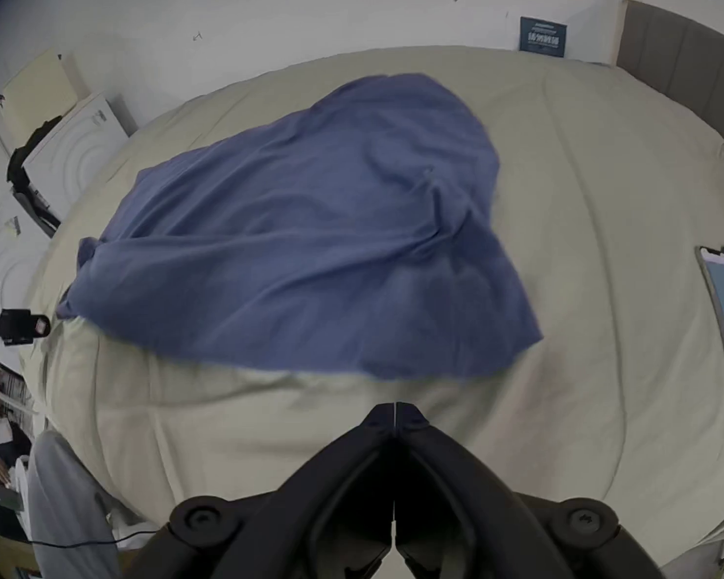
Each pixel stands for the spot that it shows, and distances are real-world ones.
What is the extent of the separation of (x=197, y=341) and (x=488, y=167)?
30.2 cm

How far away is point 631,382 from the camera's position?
12.0cm

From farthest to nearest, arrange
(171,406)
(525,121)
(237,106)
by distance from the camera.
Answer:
(237,106)
(525,121)
(171,406)

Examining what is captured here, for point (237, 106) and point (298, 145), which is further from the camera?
point (237, 106)

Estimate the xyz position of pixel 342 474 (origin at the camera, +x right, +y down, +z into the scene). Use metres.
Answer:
(-0.007, 0.049, 0.064)

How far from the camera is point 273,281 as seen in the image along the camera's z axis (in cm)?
20.7

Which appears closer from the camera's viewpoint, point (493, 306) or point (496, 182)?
point (493, 306)

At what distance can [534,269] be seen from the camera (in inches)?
7.07

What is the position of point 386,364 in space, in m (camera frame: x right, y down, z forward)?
(0.014, 0.045, 0.161)

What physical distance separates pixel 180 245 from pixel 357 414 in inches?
9.79

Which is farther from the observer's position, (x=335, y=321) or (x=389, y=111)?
(x=389, y=111)

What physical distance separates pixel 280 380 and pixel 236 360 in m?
0.04

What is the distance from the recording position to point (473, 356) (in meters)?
0.15

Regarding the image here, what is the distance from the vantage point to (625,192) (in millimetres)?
193

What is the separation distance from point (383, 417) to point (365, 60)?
778 millimetres

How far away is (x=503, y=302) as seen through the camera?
0.538 ft

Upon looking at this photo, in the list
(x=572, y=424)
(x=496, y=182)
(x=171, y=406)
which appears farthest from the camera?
(x=496, y=182)

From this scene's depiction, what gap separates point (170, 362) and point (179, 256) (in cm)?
10.1

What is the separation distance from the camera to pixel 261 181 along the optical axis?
0.30m

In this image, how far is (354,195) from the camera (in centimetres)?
24.7

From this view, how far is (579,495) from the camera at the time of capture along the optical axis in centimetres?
9.9

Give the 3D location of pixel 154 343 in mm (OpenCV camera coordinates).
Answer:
(-193, 49, 210)

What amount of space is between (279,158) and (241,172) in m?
0.05
